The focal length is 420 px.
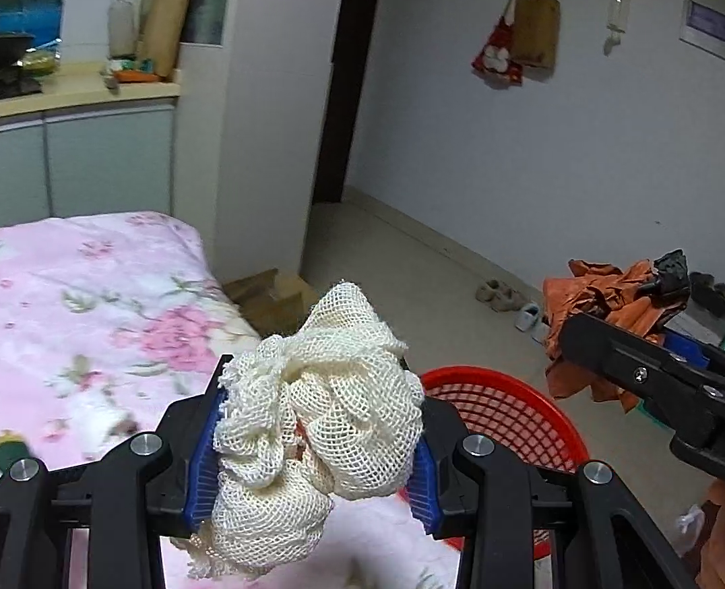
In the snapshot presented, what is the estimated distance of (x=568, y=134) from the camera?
1.58 metres

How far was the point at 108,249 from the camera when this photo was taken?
0.40m

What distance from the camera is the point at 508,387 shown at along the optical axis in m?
0.40

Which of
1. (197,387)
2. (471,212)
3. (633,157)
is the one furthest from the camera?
(471,212)

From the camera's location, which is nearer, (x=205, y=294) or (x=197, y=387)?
(x=197, y=387)

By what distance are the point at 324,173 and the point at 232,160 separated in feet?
4.89

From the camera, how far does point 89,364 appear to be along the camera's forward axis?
26.4 cm

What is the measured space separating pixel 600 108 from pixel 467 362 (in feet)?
3.92

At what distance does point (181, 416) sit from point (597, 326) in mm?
133

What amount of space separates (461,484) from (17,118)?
112.6cm

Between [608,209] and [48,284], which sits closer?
[48,284]

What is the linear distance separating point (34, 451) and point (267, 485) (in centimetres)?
22.7

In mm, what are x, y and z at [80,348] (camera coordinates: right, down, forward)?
(-220, 47, 272)

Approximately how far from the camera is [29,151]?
2.421ft

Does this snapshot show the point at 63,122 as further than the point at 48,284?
Yes

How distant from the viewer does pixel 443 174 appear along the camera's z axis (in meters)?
2.09

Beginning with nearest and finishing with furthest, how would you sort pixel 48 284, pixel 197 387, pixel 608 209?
pixel 197 387 < pixel 48 284 < pixel 608 209

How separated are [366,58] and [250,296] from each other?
1.69m

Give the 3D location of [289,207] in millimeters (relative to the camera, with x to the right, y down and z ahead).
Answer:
(-205, -246, 1144)

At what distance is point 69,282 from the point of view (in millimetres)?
333

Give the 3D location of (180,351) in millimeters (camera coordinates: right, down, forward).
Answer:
(-142, 47, 305)

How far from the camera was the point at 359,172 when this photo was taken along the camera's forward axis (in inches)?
96.82

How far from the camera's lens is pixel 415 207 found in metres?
2.28
